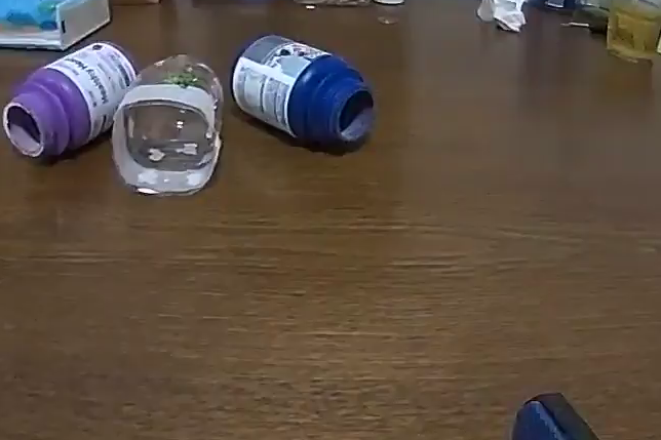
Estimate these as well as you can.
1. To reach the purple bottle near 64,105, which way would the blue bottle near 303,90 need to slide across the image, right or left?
left
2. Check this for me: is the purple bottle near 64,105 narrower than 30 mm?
no
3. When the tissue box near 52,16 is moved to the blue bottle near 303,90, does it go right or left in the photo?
right
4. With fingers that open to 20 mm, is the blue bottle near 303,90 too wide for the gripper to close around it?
yes
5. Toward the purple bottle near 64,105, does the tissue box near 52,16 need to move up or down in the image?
down
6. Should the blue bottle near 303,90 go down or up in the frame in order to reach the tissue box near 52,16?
up
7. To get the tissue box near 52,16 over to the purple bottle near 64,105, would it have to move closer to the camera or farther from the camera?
closer
